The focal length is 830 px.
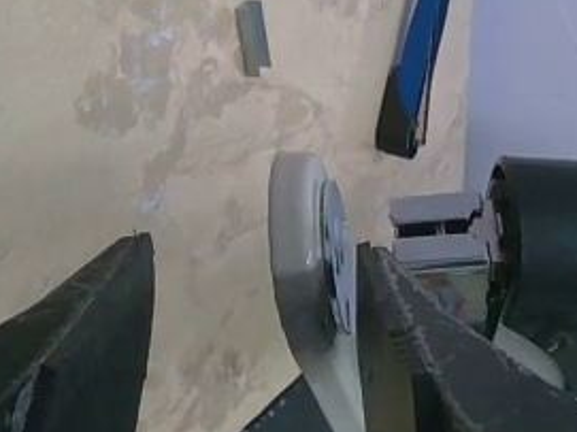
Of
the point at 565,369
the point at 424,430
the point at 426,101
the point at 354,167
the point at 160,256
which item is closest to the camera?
the point at 424,430

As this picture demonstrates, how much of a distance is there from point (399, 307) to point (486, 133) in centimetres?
78.5

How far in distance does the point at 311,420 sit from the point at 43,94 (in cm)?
31.4

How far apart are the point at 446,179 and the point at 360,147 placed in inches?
9.71

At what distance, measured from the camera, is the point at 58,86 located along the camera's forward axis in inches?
11.13

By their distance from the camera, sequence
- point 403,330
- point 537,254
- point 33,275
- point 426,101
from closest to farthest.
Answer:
point 403,330 < point 537,254 < point 33,275 < point 426,101

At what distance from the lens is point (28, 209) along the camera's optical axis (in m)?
0.279

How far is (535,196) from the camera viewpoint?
151 mm

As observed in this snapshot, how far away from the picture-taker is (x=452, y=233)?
169 mm

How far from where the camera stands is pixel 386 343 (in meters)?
0.100

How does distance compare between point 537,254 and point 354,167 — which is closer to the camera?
point 537,254

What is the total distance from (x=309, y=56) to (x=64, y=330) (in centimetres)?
38.6

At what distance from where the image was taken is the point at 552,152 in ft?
2.753

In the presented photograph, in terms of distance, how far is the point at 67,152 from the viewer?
292 mm

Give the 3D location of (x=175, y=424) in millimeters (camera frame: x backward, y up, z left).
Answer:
(-387, -93, 51)

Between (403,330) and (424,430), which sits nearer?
(424,430)

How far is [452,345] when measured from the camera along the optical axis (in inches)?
3.78

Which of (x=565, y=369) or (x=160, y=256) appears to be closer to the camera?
(x=565, y=369)

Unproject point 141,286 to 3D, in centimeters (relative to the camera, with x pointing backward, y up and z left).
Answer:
(-13.4, -1.1, 2.3)

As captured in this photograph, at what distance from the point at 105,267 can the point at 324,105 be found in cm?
38.3

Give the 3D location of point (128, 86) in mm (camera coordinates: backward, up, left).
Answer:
(-319, 51, 62)

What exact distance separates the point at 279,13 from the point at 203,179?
0.348 feet

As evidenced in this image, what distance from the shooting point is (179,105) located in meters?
0.353
